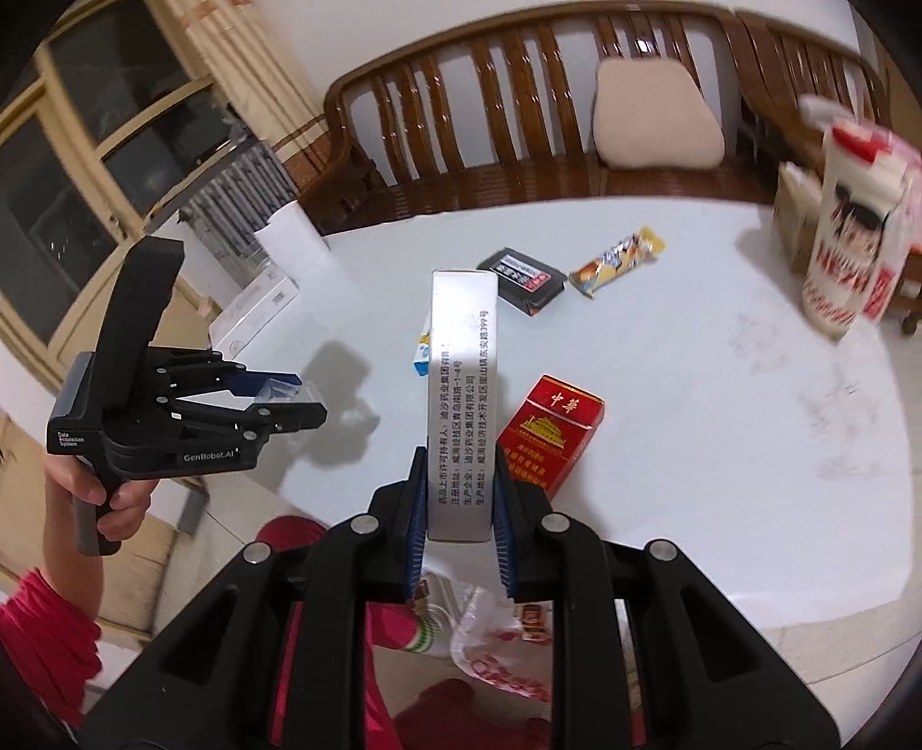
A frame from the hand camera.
Is the white box @ 462,337 small enough across to fit a 3 centimetres opening?
Yes.

Give an estimate of the distance between the red cigarette pack @ 552,428 and the white box @ 462,337. (in cm) Say it as you would aloud.
Seventeen centimetres.

Which one is closer to the lens, the white box @ 462,337 or the red cigarette pack @ 552,428, in this image?
The white box.

